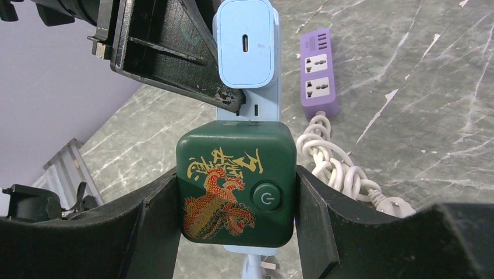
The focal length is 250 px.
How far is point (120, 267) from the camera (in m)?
0.071
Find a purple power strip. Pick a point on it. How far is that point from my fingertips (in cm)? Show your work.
Where the fingertips would meet: pixel (241, 170), depth ~ 14.9 cm
Purple power strip: pixel (319, 72), depth ~ 37.8 cm
Forward = object depth - fingertip depth = 37.8 - 14.9 = 22.9 cm
Right of the fingertips ~ 10.8 cm
Down from the fingertips ~ -11.7 cm
Total distance = sqrt(forward**2 + right**2 + down**2) = sqrt(22.9**2 + 10.8**2 + (-11.7)**2) = 27.9 cm
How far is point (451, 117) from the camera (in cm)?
30.2
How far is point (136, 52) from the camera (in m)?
0.162
